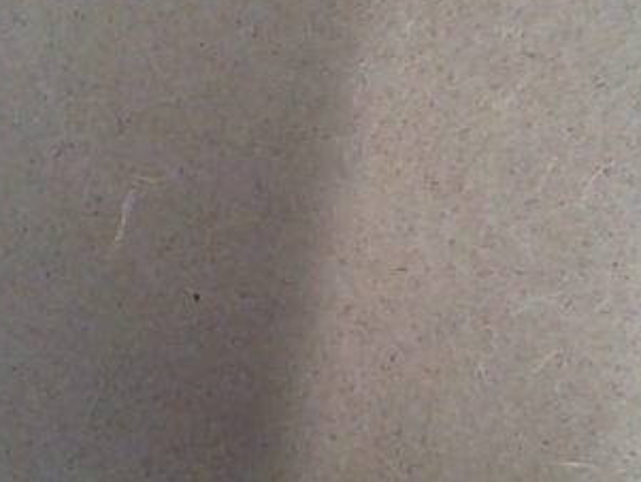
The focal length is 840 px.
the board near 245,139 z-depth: 4.3 in
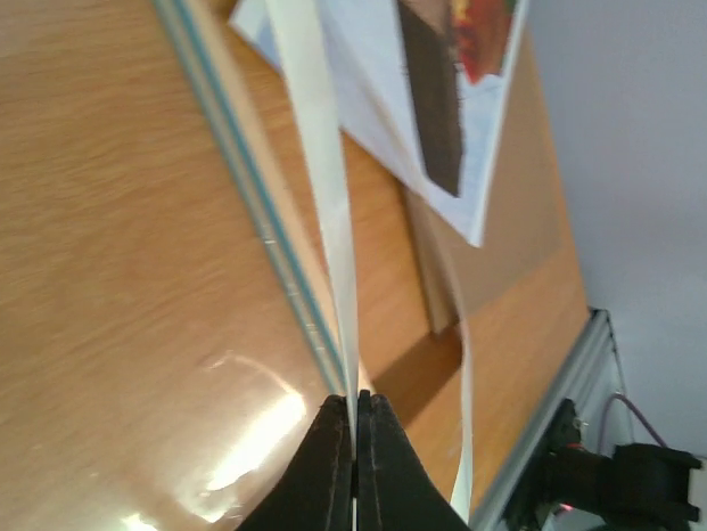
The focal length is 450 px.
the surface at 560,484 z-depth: 19.5 in
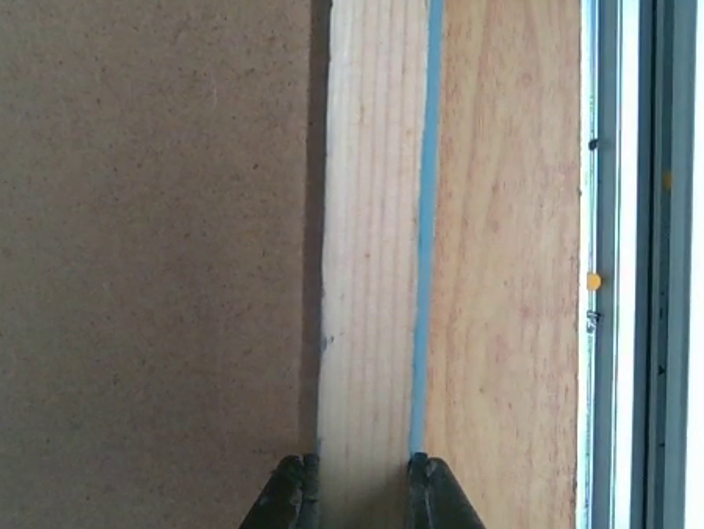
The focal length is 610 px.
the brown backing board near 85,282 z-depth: 5.9 in
